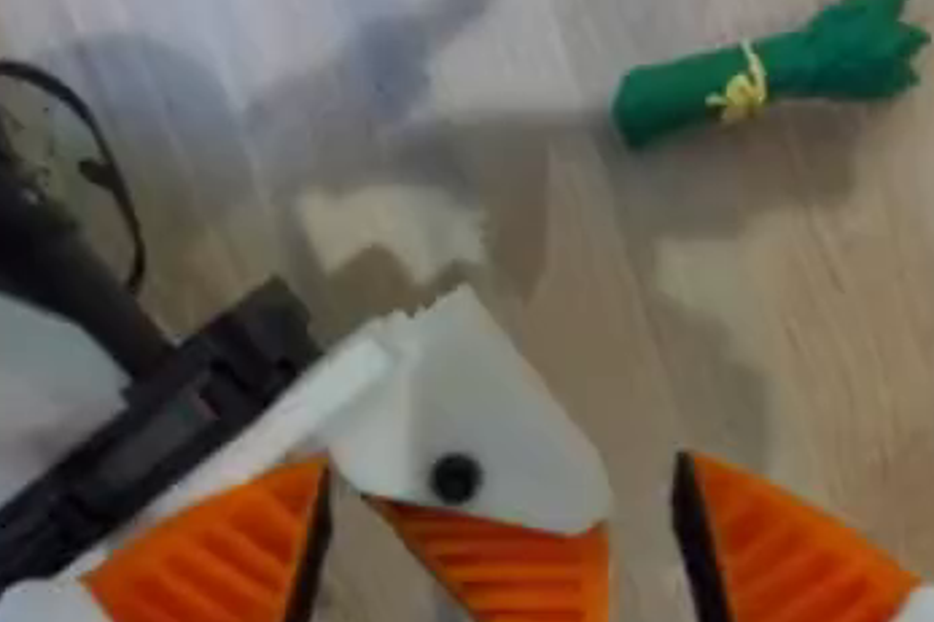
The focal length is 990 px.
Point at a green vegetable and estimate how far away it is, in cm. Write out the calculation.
Pixel: (776, 68)
Endpoints: (617, 131), (920, 29)
Apparent size = sqrt((920 - 617)^2 + (131 - 29)^2) = 320 px
Physical size ≈ 9.9 cm
Distance from the camera = focal length * physical size / apparent size = 990 * 9.9 / 320 = 30.6 cm
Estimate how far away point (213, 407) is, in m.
0.188
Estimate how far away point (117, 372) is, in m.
0.196
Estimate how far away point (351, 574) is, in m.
0.398
